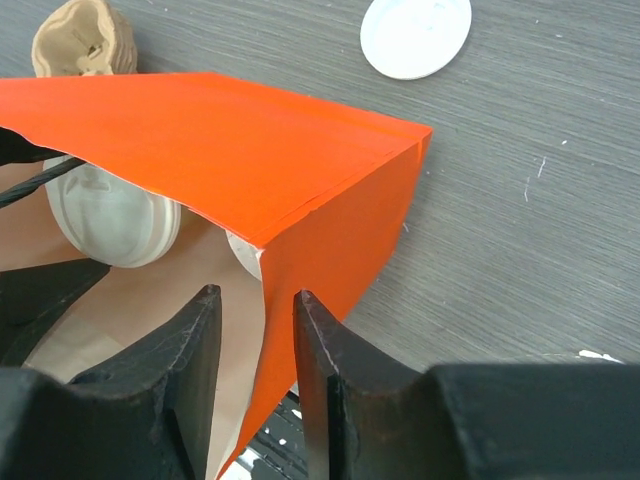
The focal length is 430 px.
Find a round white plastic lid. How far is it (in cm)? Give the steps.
Location: (415, 30)
Edge pixels: (360, 40), (464, 40)
Size in the image = 464 - 360 = 104 px
Physical size: about 8.9 cm
Depth = focal length * physical size / size in the image = 430 * 8.9 / 104 = 36.8 cm
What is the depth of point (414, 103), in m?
0.385
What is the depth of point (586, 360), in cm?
31.5
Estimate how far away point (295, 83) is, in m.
0.430
